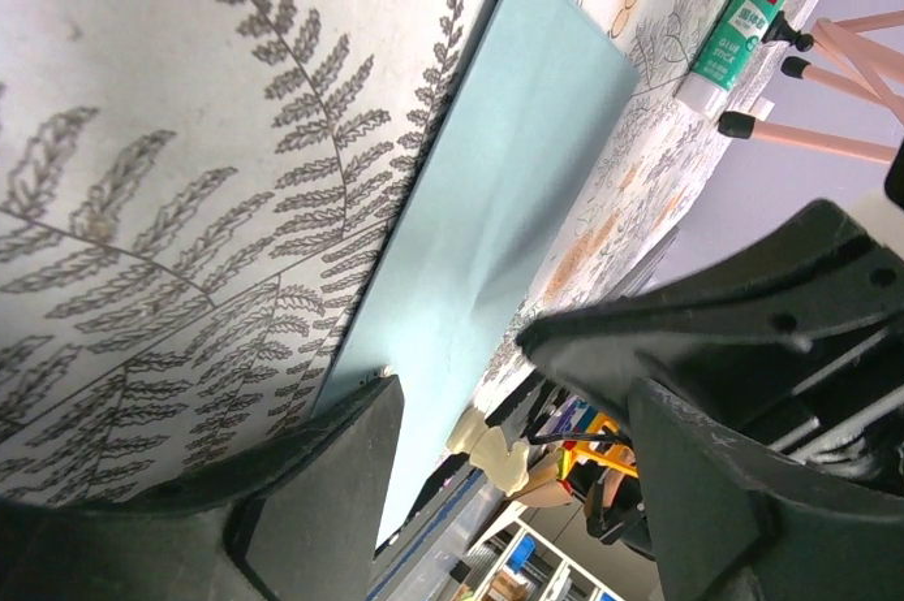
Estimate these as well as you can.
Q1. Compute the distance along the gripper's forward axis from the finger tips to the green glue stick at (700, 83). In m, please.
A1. 0.155

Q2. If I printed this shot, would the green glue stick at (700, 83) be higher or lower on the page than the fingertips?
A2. higher

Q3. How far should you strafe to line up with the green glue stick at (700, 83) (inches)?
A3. right 3.2

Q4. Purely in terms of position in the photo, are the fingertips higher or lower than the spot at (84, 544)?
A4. higher

